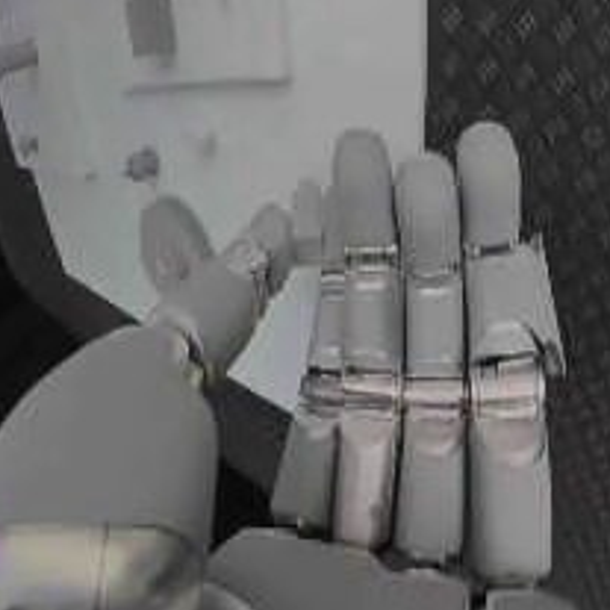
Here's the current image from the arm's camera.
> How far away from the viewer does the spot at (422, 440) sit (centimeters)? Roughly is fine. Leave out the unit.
9
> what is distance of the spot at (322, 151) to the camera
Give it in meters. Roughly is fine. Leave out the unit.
0.16
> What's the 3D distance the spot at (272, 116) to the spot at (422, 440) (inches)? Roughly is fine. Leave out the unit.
5
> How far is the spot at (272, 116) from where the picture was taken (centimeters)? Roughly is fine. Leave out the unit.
16
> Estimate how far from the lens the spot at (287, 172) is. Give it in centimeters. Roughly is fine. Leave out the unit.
17
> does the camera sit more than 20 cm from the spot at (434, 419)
No
